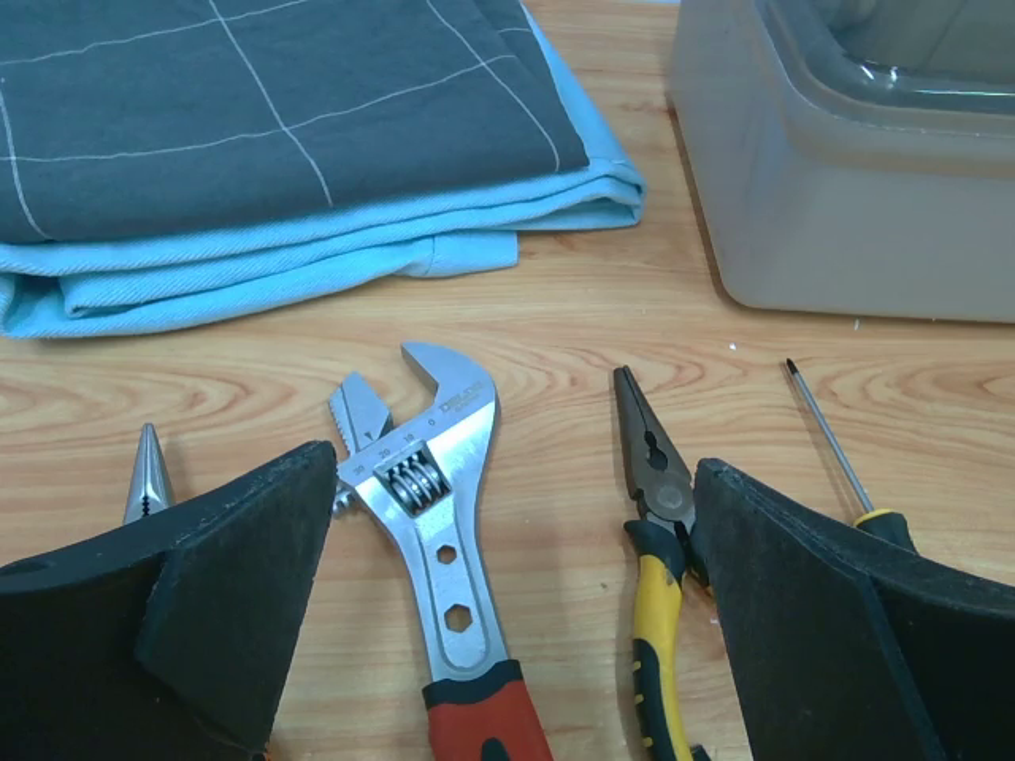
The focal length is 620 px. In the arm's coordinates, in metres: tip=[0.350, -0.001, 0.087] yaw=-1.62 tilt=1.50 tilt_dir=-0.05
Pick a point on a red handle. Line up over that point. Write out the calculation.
Red handle: pixel (482, 718)
Where the gripper would land: (503, 571)
Gap right in the picture ≈ -0.005 m
Gap up in the picture ≈ -0.047 m
Picture right, in the arm's axes = (cos(yaw), sin(yaw)) = (cos(-1.62), sin(-1.62)) = (-0.049, -0.999)
Picture up, in the arm's axes = (-sin(yaw), cos(yaw)) = (0.999, -0.049)
Move = gap right × picture right + gap up × picture up = -0.005 × (-0.049, -0.999) + (-0.047) × (0.999, -0.049) = (-0.047, 0.007) m
New position = tip + move = (0.350, -0.001) + (-0.047, 0.007) = (0.303, 0.006) m
Distance to move = √((-0.047)² + 0.007²) = 0.048 m
Lined up before moving (within 0.02 m)? 0.048 ≥ 0.02, so no
